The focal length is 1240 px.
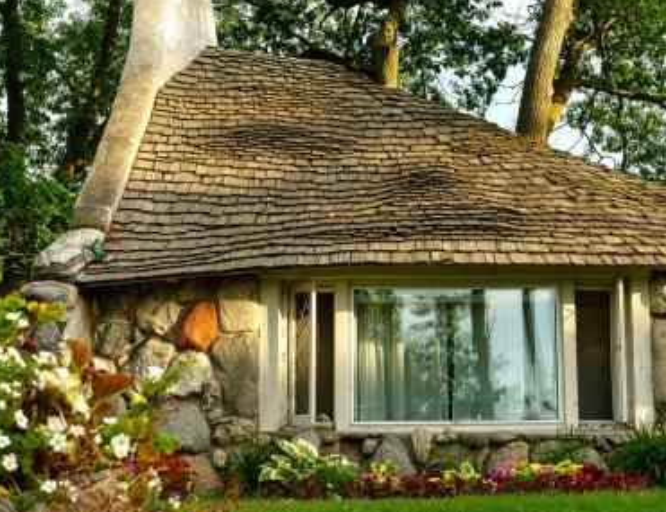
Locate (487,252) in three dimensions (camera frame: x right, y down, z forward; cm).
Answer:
(150, -4, 1199)

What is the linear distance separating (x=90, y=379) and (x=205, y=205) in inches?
375

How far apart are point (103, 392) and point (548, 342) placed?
882 cm

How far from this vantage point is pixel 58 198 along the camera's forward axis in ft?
65.5

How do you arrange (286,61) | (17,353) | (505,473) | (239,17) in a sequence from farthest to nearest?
1. (239,17)
2. (286,61)
3. (505,473)
4. (17,353)

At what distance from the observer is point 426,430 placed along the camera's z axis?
12.6 meters

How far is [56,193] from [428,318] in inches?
342

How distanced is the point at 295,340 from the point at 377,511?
10.3ft

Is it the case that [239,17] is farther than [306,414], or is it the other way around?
[239,17]

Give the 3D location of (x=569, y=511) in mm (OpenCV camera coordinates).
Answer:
(1873, 2017, 9678)

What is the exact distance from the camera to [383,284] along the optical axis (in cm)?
1289

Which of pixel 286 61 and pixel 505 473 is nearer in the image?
pixel 505 473

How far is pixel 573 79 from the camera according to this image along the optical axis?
22499 mm

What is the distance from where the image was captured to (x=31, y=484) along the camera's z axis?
164 inches

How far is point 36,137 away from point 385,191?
1383 cm

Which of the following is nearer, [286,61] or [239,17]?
[286,61]

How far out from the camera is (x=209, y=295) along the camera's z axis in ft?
42.1

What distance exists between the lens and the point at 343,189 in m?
14.0

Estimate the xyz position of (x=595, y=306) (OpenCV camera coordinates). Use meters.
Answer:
(2.78, 0.53, 13.02)

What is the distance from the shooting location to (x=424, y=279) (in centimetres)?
1281

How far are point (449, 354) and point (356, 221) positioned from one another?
1.69 m

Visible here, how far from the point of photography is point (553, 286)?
12867mm

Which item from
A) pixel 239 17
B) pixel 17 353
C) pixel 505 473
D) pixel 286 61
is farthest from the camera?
pixel 239 17
